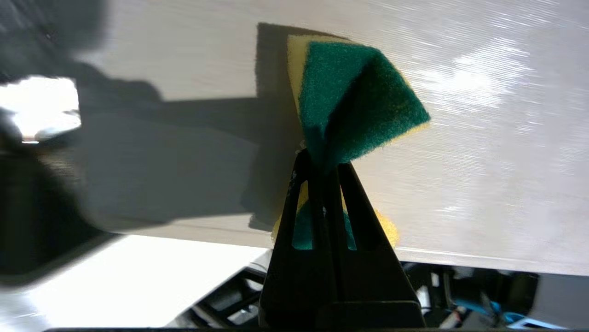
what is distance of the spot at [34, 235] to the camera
about 209 millimetres
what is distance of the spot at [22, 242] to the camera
about 204 millimetres
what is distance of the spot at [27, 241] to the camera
about 205 millimetres
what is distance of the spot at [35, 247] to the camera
about 202 millimetres
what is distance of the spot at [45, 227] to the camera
about 216 millimetres
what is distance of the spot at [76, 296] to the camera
about 201 millimetres
